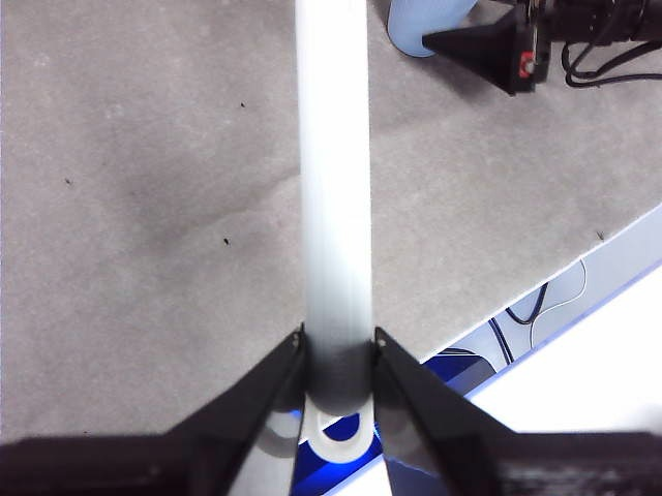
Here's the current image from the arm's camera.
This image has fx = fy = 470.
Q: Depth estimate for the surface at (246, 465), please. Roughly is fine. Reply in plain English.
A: From the viewpoint of this photo, the surface at (246, 465) is 8 centimeters away.
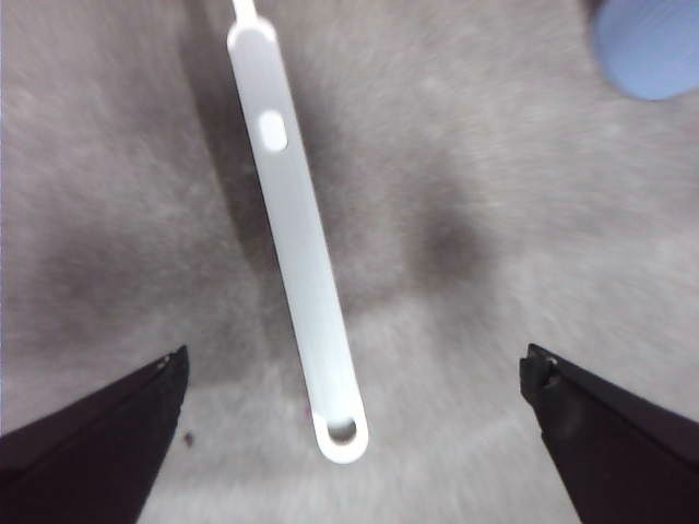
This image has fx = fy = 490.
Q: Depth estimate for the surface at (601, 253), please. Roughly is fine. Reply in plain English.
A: From the viewpoint of this photo, the surface at (601, 253) is 23 centimeters away.
